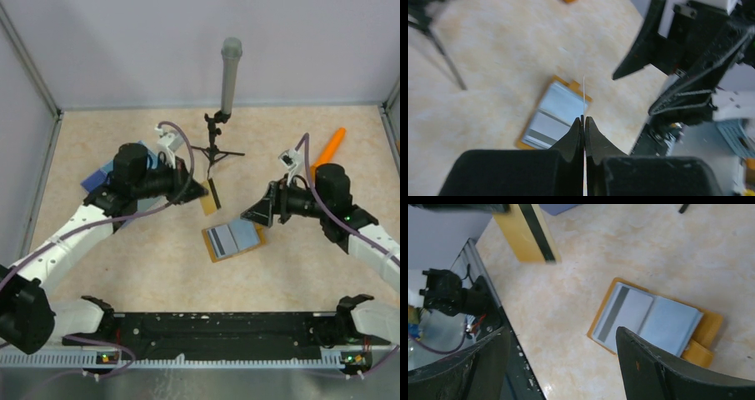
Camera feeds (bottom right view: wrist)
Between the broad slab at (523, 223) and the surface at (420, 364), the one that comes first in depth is the broad slab at (523, 223).
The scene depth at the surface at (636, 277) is 33 cm.
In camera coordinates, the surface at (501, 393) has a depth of 43 cm.
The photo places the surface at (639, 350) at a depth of 10 cm.
